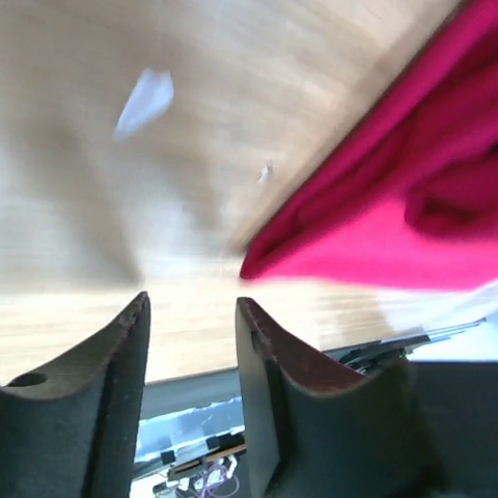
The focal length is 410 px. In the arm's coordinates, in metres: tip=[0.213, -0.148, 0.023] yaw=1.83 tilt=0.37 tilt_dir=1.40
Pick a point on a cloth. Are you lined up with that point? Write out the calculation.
Cloth: at (463, 101)
Spot straight below the gripper: (182, 267)
Gap right in the image ≈ 0.068 m
Gap up in the image ≈ 0.073 m
Image right, in the arm's axes = (cos(yaw), sin(yaw)) = (cos(1.83), sin(1.83)) = (-0.256, 0.967)
Image up, in the arm's axes = (-sin(yaw), cos(yaw)) = (-0.967, -0.256)
Move = gap right * image right + gap up * image up = 0.068 * (-0.256, 0.967) + 0.073 * (-0.967, -0.256) = (-0.088, 0.047) m
Target = tip + move = (0.213, -0.148) + (-0.088, 0.047) = (0.125, -0.101) m
Distance to move = sqrt((-0.088)^2 + 0.047^2) = 0.100 m
Lined up (within 0.02 m)? 0.100 >= 0.02, so no
